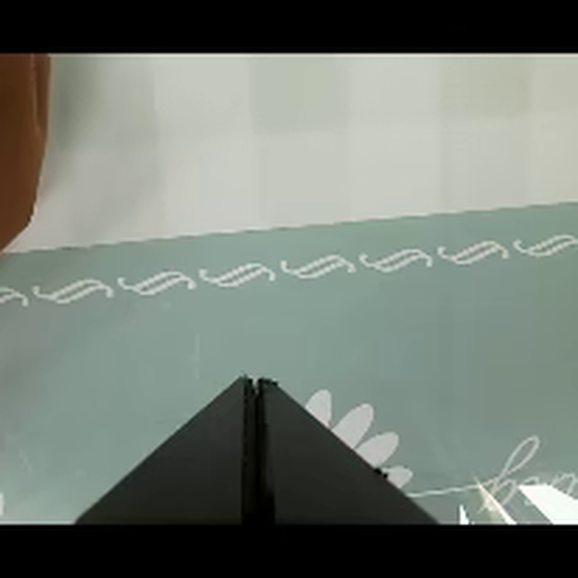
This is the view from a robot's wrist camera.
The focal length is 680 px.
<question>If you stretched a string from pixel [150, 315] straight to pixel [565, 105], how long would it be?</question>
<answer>201mm</answer>
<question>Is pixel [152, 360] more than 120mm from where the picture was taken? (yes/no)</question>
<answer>Yes</answer>
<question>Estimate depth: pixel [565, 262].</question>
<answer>309mm</answer>
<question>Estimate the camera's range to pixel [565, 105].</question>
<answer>295mm</answer>
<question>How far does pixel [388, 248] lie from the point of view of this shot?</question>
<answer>298mm</answer>
